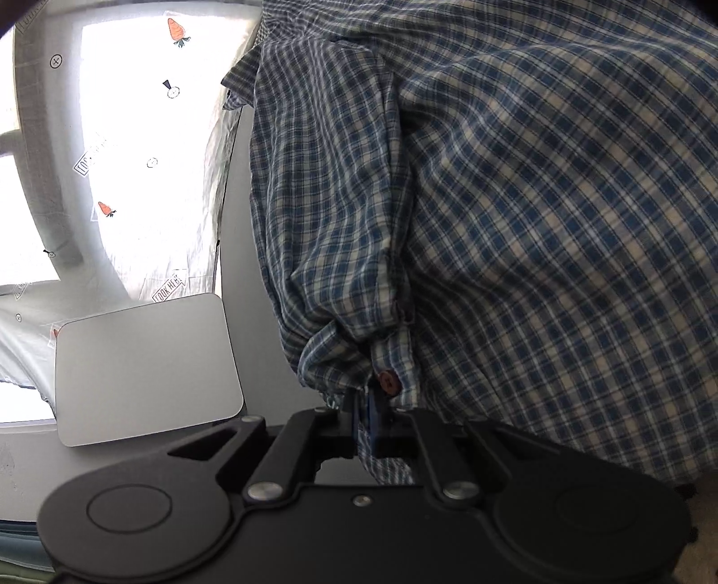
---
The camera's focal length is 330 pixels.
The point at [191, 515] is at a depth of 0.044 meters.
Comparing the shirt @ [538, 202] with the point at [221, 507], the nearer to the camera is the point at [221, 507].
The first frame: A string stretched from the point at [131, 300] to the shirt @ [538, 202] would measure 1.101 meters.
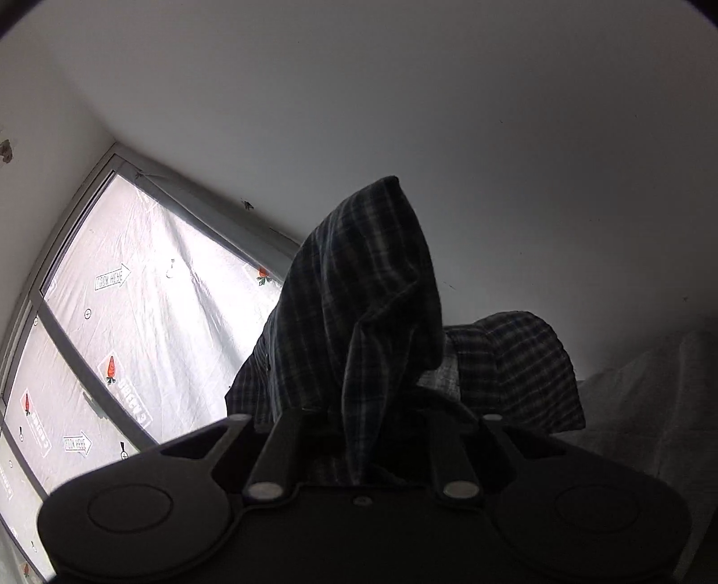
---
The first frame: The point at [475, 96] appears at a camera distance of 0.129 meters.
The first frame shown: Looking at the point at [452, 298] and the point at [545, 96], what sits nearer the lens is the point at [545, 96].
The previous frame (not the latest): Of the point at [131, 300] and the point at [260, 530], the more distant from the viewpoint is the point at [131, 300].
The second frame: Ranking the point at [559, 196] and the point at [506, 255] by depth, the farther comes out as the point at [506, 255].
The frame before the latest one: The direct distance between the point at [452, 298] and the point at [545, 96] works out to 0.109 meters.
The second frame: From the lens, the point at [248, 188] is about 0.538 meters away.
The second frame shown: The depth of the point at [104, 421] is 0.641 meters.
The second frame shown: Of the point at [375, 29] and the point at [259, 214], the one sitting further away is the point at [259, 214].
